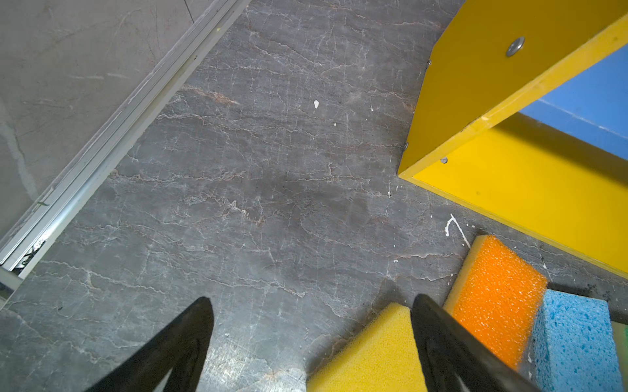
(1) In image terms, is the orange sponge at (496, 296) left of the end effector? Answer yes or no.
Solution: No
(2) How far forward along the gripper's pointing direction does the thick yellow sponge at (376, 364) sit relative to the gripper's fingertips (metres)? A rough figure will do.
Solution: 0.04
(3) Is the thick yellow sponge at (376, 364) on the gripper's right or left side?
Solution: right
(4) If the end effector travels 0.16m straight along where it's pointed, does it stop short of the orange sponge at (496, 296)? Answer yes or no.
Solution: No
(5) Looking through the gripper camera, what's the vertical distance between the gripper's aim line and the thick yellow sponge at (376, 364) (metres)? A rough figure will do.
Solution: down by 0.12
